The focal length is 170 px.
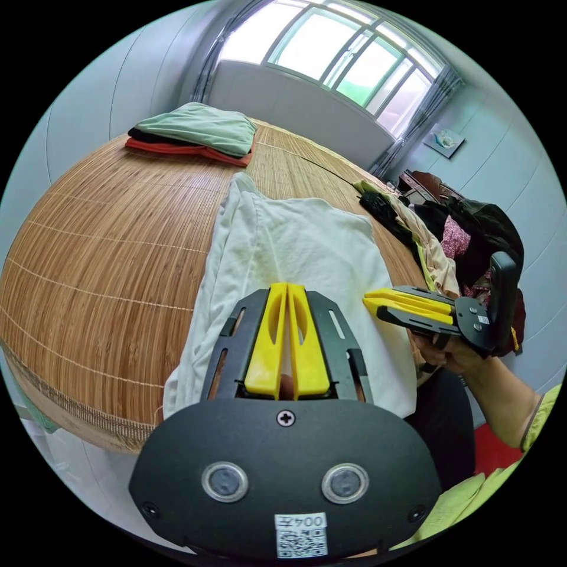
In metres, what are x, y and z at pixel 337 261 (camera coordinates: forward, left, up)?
(0.219, -0.072, 0.036)

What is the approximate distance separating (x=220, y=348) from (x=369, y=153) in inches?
102.21

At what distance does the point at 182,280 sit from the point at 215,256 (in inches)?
1.51

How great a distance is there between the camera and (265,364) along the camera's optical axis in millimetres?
69

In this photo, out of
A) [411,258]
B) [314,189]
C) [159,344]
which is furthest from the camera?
[411,258]

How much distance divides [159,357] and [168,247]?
11.1 centimetres

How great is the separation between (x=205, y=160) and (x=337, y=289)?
370mm

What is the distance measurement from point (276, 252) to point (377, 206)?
528mm

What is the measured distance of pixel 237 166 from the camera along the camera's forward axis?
0.991ft

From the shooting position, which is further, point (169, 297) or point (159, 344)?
point (169, 297)

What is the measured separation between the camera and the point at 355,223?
29.6 centimetres

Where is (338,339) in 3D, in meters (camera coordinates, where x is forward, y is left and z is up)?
(0.080, -0.027, -0.026)

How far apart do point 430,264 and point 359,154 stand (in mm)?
2004

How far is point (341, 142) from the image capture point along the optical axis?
4.854 ft

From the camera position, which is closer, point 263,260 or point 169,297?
point 169,297

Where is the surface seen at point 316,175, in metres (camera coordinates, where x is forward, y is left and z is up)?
(0.469, -0.106, 0.372)

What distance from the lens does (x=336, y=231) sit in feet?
0.876

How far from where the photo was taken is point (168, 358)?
102mm

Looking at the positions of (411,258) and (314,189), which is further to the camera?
(411,258)

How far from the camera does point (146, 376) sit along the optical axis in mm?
87

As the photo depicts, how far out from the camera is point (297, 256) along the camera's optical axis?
0.646ft

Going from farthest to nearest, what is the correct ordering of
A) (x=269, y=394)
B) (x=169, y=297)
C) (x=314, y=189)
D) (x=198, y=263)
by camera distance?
(x=314, y=189) > (x=198, y=263) > (x=169, y=297) > (x=269, y=394)

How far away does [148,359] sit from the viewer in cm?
9.4
